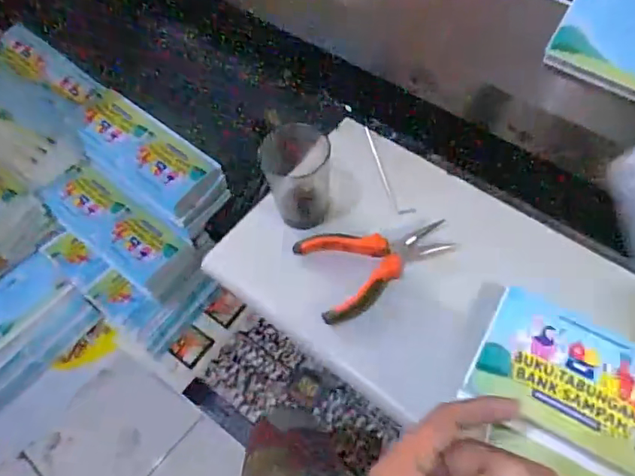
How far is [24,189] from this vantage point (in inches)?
41.85

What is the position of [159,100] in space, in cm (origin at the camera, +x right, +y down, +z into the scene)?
(-29.6, -25.8, 96.9)

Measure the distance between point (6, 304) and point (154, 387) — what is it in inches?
14.44

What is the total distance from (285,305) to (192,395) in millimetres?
779

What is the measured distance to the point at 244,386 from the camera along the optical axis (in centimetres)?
114.0

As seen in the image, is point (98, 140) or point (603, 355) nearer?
point (603, 355)

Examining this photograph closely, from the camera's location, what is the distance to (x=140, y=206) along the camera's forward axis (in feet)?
3.365

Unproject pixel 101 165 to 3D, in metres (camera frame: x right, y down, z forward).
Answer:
(-0.438, -0.147, 1.048)

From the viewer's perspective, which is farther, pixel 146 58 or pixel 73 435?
pixel 73 435

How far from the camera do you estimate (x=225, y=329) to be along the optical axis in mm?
1205

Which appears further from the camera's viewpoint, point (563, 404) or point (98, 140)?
point (98, 140)

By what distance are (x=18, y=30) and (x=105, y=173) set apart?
38.1 cm

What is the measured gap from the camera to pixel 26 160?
3.449 feet

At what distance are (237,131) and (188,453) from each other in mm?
682

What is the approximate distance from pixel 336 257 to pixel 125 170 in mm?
664

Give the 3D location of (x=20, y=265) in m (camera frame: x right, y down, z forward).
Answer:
(-0.640, 0.059, 1.112)

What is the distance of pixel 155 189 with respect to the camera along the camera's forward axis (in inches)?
37.83

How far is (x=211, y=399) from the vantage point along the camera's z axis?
44.94 inches

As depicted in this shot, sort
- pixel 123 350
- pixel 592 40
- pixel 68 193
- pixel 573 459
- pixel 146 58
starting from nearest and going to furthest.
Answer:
pixel 573 459
pixel 592 40
pixel 146 58
pixel 68 193
pixel 123 350

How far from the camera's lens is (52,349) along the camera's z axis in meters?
1.171

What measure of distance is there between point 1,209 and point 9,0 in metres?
0.425

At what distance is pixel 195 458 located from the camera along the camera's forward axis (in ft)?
3.587

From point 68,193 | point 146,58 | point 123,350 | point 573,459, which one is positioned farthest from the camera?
point 123,350
